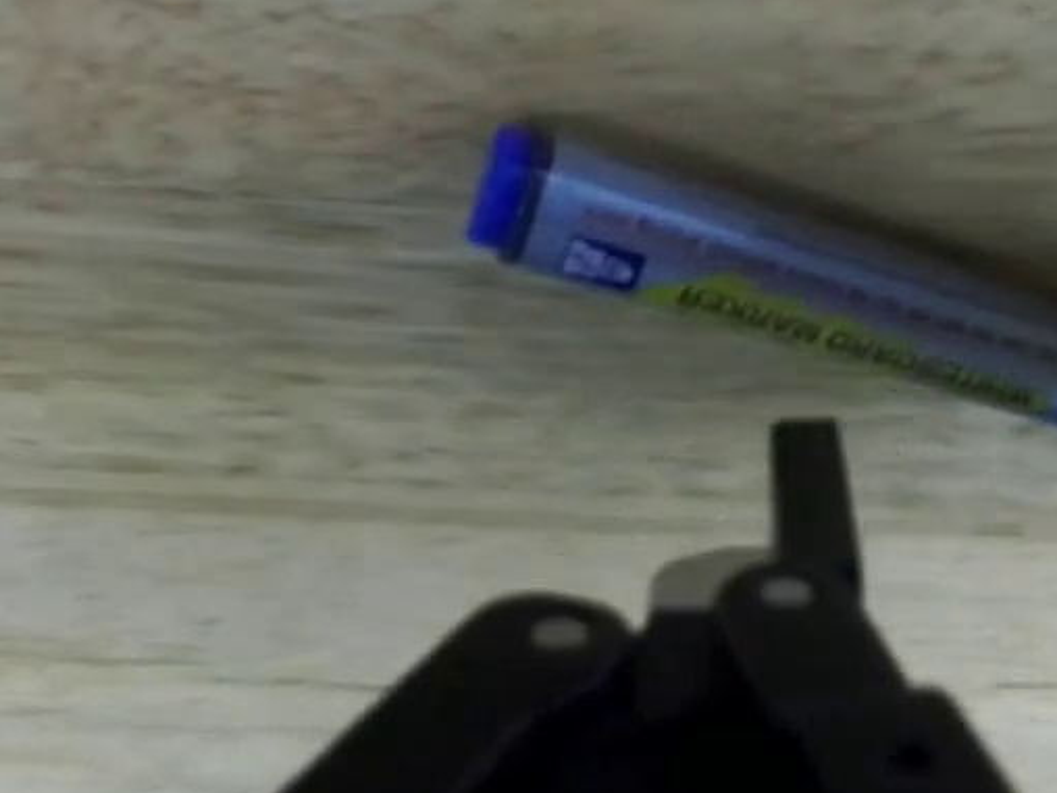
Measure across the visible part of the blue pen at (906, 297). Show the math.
Physical size ≈ 1.6 cm
Edges: (885, 366), (919, 255)
Size in the image = √((919 - 885)² + (366 - 255)²) = 116 px
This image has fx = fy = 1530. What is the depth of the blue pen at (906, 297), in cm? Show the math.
Depth = focal length × physical size / size in the image = 1530 × 1.6 / 116 = 21.1 cm
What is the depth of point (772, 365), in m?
0.230
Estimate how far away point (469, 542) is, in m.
0.248
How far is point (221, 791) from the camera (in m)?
0.282
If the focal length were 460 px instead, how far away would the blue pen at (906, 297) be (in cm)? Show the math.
Depth = focal length × physical size / size in the image = 460 × 1.6 / 116 = 6.3 cm
